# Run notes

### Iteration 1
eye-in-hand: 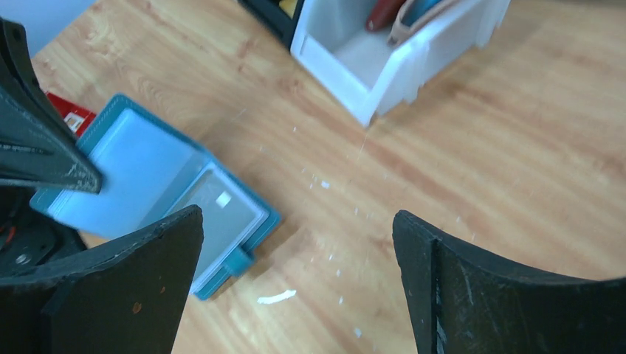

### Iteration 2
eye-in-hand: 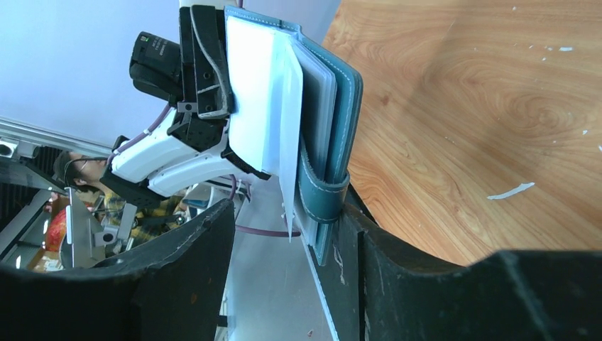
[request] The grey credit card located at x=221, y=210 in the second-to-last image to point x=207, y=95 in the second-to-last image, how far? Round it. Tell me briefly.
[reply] It comes to 18 cm.
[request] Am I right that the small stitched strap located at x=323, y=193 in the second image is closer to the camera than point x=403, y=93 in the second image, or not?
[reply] Yes
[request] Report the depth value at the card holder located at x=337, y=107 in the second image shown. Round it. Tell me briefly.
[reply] It's about 12 cm away.
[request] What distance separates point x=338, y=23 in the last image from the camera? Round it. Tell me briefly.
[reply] Looks like 62 cm.
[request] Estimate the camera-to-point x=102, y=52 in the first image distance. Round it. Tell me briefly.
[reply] Looks like 46 cm.
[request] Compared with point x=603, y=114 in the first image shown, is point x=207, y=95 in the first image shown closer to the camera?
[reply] No
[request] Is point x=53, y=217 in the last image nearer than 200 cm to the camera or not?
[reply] No
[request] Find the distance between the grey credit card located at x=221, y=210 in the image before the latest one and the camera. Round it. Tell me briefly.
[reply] I'd estimate 25 cm.
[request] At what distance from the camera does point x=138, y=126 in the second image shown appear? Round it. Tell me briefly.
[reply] Estimated at 75 cm.
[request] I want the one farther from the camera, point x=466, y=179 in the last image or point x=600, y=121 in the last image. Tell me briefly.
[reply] Point x=466, y=179 in the last image is farther.
